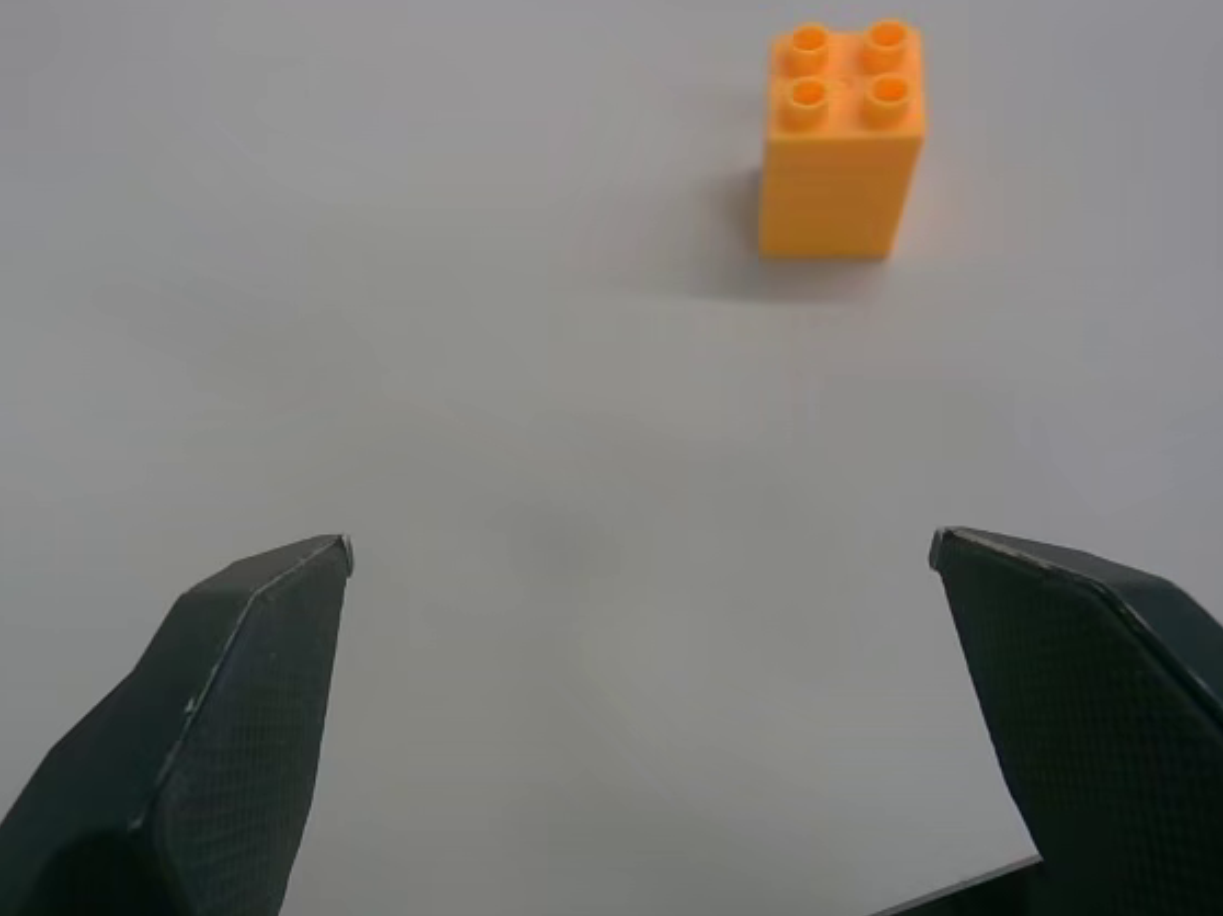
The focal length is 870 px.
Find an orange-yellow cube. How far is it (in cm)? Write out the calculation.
Location: (842, 139)
Edge pixels: (839, 258), (848, 32)
Size in pixels = √((848 − 839)² + (258 − 32)²) = 226 px
Physical size ≈ 4.6 cm
Distance from the camera = focal length × physical size / size in pixels = 870 × 4.6 / 226 = 17.7 cm
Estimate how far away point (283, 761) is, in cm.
7.4
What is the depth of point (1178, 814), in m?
0.06
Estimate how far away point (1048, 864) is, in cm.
7.5
